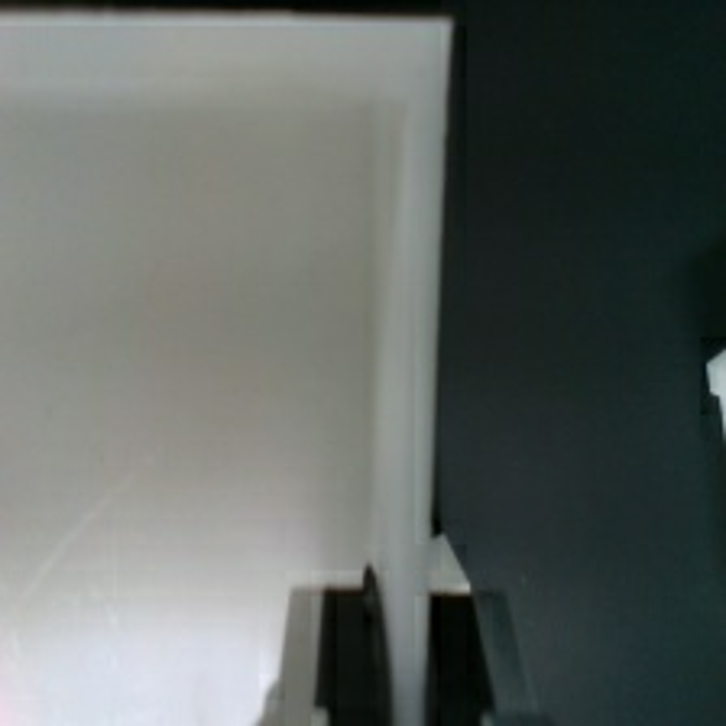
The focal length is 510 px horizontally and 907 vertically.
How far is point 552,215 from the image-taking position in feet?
0.656

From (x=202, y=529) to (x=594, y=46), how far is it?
172 mm

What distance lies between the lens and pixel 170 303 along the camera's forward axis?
0.464 ft

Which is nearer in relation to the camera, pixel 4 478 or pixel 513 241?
pixel 4 478

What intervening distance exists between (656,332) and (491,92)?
0.292 feet

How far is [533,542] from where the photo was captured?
20.9 centimetres

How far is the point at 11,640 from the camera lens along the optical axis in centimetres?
14.5

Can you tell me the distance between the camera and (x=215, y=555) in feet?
0.483

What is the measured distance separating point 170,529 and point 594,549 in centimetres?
16.5

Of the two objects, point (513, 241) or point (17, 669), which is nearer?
point (17, 669)

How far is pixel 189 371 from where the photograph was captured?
0.143 m

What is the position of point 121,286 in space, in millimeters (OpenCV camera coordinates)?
(-67, -11, 140)

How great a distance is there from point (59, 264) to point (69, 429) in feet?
0.084

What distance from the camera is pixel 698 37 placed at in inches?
8.01

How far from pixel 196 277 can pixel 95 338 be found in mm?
29

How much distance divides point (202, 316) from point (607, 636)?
0.591ft

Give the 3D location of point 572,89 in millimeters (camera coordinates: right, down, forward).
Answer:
(78, -58, 197)

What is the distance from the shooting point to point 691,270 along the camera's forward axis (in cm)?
21.0

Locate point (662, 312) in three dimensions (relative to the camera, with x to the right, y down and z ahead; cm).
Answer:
(12.0, -1.0, 21.0)

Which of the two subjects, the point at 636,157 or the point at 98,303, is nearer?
the point at 98,303

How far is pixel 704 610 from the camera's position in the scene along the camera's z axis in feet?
0.732
